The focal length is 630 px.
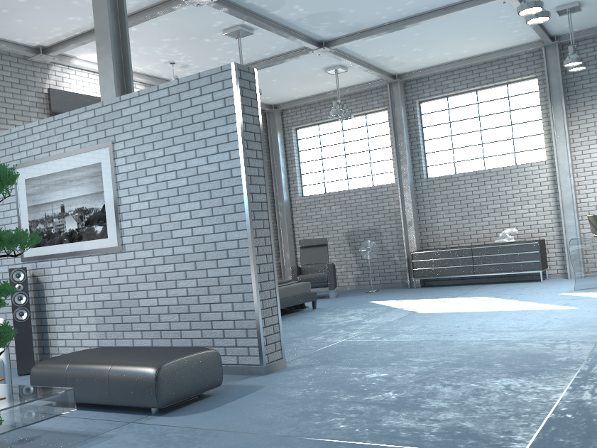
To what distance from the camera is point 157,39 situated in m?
8.67

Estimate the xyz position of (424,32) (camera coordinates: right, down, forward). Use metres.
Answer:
(1.91, -2.89, 9.49)

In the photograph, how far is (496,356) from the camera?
15.7 feet

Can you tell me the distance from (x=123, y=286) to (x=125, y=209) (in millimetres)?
710

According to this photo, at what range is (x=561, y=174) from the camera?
409 inches

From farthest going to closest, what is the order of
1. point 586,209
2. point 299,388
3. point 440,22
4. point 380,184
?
1. point 380,184
2. point 586,209
3. point 440,22
4. point 299,388

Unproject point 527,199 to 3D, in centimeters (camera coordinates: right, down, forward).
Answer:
(397, -42, 1088)

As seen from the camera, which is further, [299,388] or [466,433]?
[299,388]

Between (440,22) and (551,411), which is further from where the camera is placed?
(440,22)

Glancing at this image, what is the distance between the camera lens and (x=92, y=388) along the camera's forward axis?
4231 mm

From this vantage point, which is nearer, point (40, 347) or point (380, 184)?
point (40, 347)

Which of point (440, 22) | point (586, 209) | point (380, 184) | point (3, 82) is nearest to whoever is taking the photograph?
point (3, 82)

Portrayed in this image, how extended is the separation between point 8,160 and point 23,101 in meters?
2.23

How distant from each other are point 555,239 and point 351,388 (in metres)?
7.61

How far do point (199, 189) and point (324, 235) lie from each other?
7.90 meters

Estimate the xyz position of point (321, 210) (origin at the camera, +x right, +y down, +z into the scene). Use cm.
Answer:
(49, -28, 1304)

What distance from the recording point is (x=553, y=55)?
34.1 feet

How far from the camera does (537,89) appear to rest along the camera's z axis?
35.9 ft

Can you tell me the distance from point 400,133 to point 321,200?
2.24 meters

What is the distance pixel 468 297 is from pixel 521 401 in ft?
18.6

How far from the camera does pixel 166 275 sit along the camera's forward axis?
5.48 metres

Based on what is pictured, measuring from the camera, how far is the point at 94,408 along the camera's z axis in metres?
4.39

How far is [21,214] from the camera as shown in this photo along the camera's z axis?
21.4 feet
